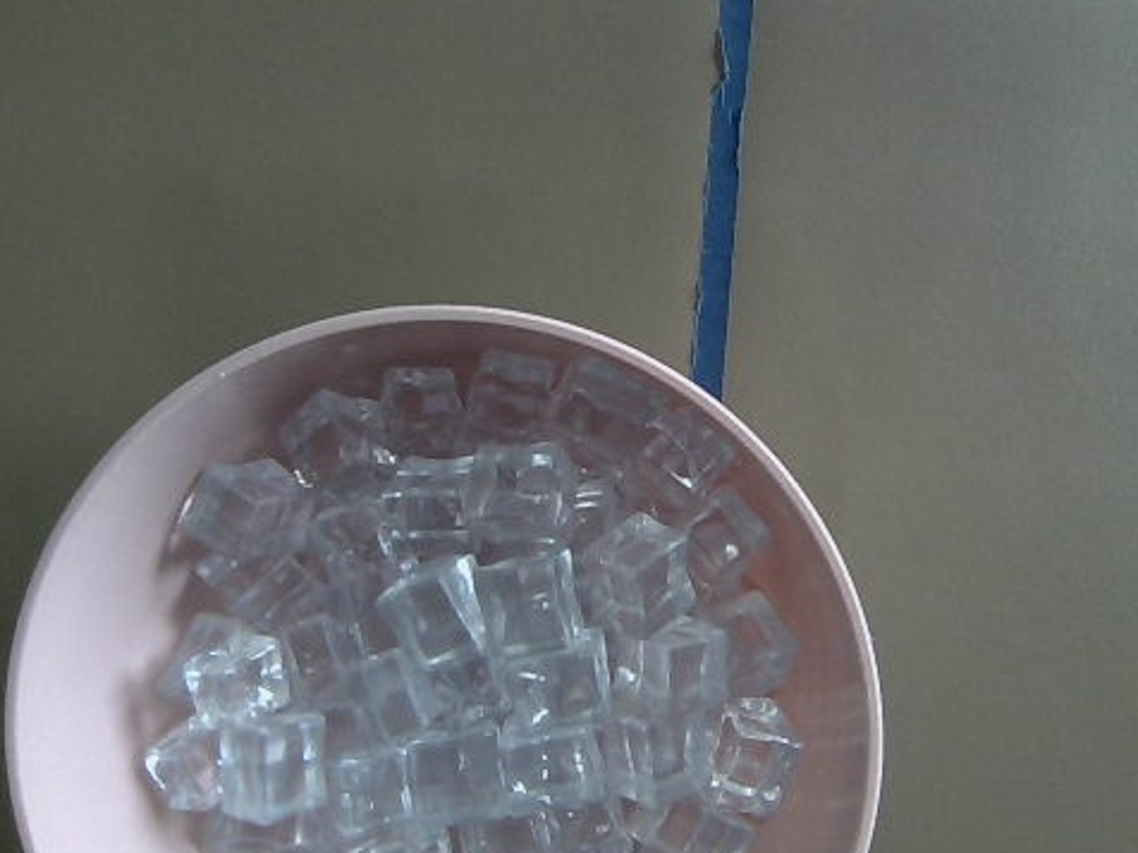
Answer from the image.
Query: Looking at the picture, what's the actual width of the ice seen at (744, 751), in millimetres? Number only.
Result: 28
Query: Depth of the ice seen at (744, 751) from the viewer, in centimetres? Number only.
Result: 29.4
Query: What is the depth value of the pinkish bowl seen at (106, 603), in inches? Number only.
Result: 10.9
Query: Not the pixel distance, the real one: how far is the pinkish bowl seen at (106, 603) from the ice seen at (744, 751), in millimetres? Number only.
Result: 168
